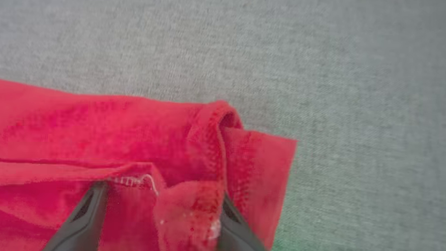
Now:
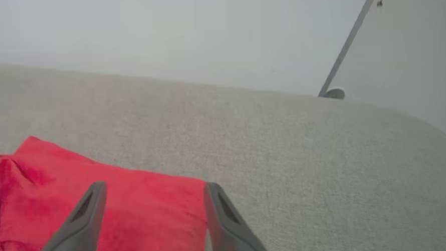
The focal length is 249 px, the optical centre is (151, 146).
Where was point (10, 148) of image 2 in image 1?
out of view
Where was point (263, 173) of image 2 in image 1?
[313, 82]
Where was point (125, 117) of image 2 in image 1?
out of view
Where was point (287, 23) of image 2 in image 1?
out of view
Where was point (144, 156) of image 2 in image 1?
[92, 56]
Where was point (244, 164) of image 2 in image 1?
[277, 63]
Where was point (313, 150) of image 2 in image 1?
[418, 31]
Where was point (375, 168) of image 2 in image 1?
out of view
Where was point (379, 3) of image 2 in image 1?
out of view
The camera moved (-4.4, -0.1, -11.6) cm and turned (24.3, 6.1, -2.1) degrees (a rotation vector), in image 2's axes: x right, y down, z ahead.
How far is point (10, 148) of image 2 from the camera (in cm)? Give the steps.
In image 1: out of view, so can't triangulate
Estimated depth ≈ 28.7 cm
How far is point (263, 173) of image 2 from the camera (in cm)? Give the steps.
In image 1: (313, 82)
Lens distortion: small
With the camera's turn undone = (313, 82) rotated by (-24.3, -6.1, 2.1) degrees = (276, 195)
Shift in y = 195 - 173 = 22 px
Pixels from centre = 195 - 146 = 49 px
Depth = (focal length × move down - pixels from centre × move ahead) / shift = (249 × (-0.1) - 49 × (-11.6)) / 22 = (-24.9 - (-568.4)) / 22 = 543.5 / 22 = 24.7 cm
